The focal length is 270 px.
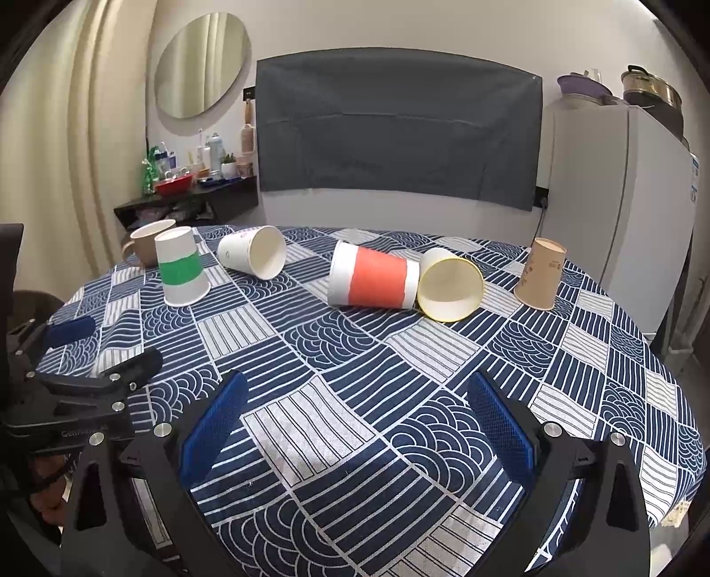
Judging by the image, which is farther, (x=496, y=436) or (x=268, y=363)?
(x=268, y=363)

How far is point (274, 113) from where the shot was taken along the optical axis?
0.89 m

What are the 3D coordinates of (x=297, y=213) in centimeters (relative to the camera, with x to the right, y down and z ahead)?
(-23.9, -34.8, 110.3)

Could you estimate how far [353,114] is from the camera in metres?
0.86

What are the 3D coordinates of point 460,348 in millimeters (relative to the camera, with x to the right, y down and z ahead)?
(107, 52, 256)

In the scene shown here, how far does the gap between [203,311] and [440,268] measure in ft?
0.92

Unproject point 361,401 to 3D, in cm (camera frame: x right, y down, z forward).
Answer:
(0.6, 8.2, 20.3)

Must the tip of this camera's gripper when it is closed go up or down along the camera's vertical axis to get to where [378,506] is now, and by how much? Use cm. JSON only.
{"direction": "down", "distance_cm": 9.1}

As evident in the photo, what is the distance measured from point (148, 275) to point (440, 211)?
99.1 centimetres

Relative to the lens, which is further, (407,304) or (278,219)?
(278,219)

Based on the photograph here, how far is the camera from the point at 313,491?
136mm

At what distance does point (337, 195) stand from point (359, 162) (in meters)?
0.17

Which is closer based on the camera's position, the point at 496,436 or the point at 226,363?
the point at 496,436

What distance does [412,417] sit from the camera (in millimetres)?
189

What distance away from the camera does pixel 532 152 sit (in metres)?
0.81

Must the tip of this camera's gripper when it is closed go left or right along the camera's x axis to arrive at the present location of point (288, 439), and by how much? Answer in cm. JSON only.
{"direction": "left", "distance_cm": 4.7}

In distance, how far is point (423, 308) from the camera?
0.29 metres

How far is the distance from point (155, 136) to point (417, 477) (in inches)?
63.82

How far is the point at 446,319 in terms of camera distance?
0.29 metres

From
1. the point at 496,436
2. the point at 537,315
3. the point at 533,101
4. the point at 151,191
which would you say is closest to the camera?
the point at 496,436

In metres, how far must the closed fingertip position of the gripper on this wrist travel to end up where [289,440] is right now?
0.09

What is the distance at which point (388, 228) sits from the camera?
107.8 cm

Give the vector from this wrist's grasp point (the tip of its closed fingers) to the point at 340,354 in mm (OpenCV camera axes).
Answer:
(-14, 18, 121)

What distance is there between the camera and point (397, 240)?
506mm

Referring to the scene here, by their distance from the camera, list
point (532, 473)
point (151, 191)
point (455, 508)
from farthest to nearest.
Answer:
point (151, 191) → point (455, 508) → point (532, 473)

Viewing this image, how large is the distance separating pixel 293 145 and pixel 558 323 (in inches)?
41.52

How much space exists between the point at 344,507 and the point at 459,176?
107.0 cm
